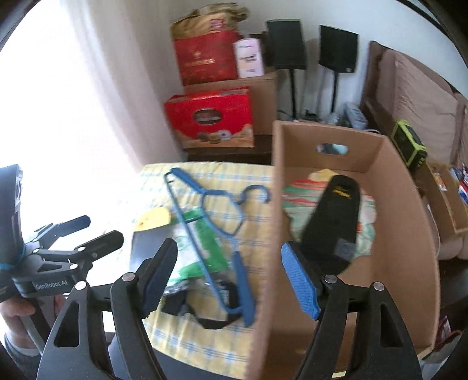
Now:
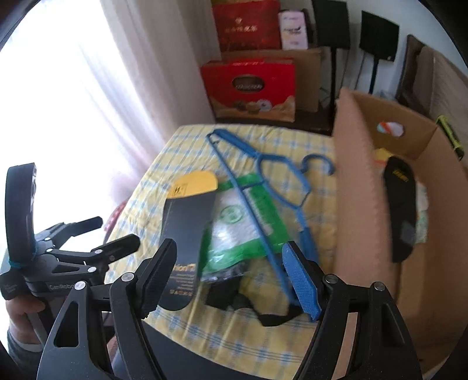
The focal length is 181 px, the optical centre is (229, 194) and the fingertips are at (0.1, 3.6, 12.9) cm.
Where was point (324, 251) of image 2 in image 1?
[256, 269]
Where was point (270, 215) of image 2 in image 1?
[209, 242]
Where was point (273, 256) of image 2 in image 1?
[209, 275]
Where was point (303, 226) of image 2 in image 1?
[235, 251]
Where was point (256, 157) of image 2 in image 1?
[201, 194]
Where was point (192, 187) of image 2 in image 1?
[152, 221]
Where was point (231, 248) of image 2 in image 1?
[179, 269]
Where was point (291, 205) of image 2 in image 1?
[225, 234]
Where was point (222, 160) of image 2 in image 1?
[173, 199]
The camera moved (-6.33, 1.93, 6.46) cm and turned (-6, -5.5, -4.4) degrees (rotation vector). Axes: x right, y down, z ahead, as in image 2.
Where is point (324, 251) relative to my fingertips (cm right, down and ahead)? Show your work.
In image 1: (256, 269)
Lens distortion: too large to triangulate
Estimated depth ≈ 20.2 cm
Right of the camera ≈ 12.3 cm
Down from the camera ≈ 7.4 cm
Offset = (right, down, depth) - fingertips = (12.3, 7.4, 20.2) - (0.1, 3.6, 12.9) = (12.2, 3.8, 7.3) cm
Between the fingers? no
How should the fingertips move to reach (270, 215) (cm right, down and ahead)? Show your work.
In image 1: (209, 242)
Lens distortion: small
With the camera's turn undone = (209, 242) rotated by (6, 5.5, 4.4) degrees = (224, 221)
Shift in x = 224 - 270 = -46 px
Pixels from centre = 224 - 229 = -5 px
Depth = (focal length · move right - pixels from centre · move ahead) / shift = (181 · (-6.33) - (-5) · 6.46) / (-46) = (-1145.73 - (-32.3)) / (-46) = -1113.43 / (-46) = 24.2 cm
Right of the camera ≈ 5.7 cm
Down from the camera ≈ 2.9 cm
Offset = (right, down, depth) - fingertips = (5.7, 2.9, 24.2) - (0.1, 3.6, 12.9) = (5.6, -0.7, 11.3) cm
Between the fingers? no
